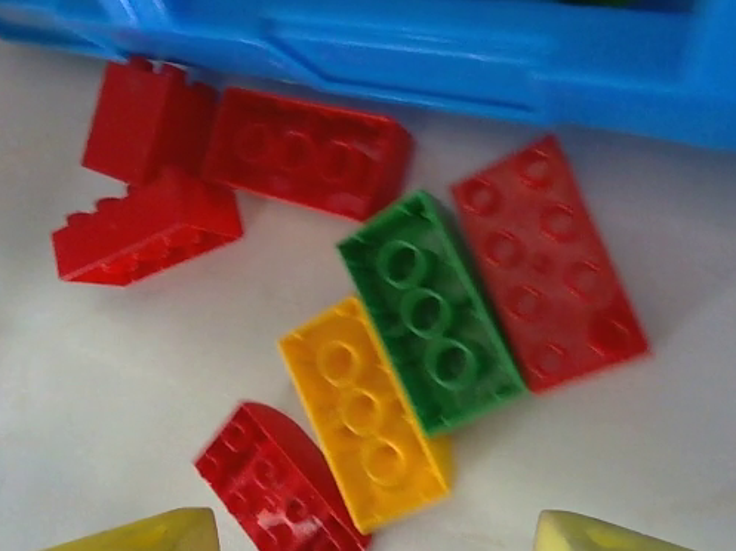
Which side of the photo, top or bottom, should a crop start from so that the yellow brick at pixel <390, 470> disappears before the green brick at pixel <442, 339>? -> bottom
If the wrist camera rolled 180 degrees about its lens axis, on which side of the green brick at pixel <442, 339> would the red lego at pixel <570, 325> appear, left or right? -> left
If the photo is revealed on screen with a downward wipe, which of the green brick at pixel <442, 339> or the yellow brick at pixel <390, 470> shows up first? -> the green brick
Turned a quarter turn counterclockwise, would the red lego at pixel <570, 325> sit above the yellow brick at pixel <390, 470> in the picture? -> yes
